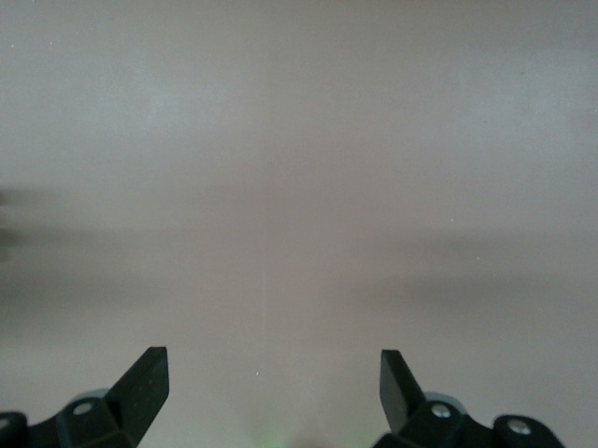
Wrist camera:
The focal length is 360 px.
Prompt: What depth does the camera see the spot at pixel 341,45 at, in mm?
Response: Looks like 534 mm.

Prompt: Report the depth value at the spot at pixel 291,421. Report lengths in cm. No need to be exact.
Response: Depth: 66 cm.

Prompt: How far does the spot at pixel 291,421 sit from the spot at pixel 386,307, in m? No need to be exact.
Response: Looks like 0.28 m.

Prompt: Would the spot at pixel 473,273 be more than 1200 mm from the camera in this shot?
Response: no

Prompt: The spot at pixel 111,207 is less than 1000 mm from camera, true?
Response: yes

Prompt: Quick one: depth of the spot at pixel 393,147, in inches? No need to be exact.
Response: That's 22 in.

